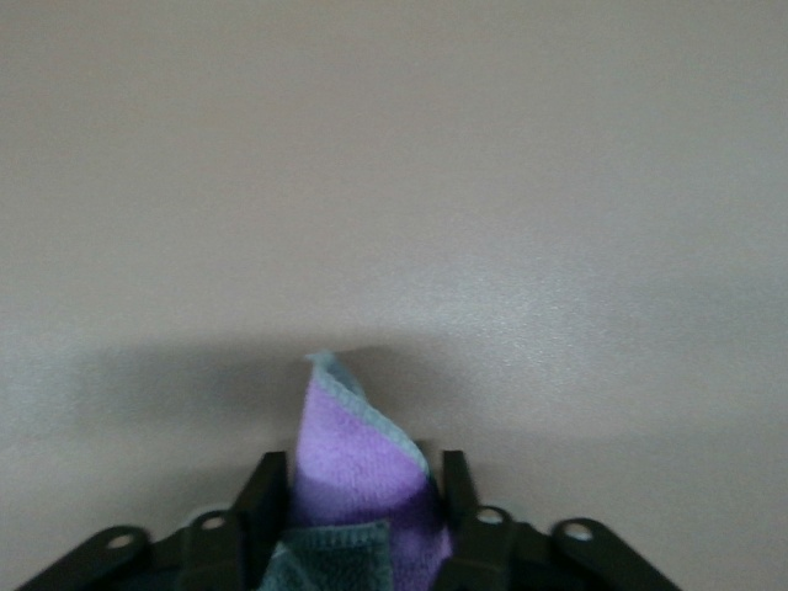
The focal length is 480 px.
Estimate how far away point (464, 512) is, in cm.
11.9
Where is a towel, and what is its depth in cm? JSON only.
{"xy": [367, 528], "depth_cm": 13.9}
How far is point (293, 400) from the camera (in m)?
0.181
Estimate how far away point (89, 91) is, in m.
0.195
